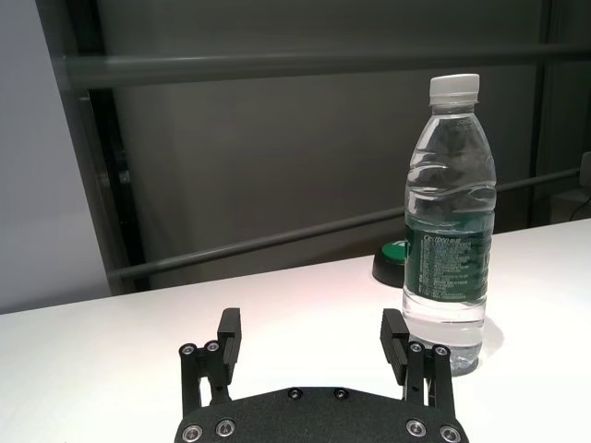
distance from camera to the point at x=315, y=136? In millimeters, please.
937
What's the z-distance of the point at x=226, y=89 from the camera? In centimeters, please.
82.6
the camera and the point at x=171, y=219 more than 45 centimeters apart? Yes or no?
Yes
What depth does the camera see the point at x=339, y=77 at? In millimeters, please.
926
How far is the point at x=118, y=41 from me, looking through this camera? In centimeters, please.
73.5
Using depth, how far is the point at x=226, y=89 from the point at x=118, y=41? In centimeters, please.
23.5
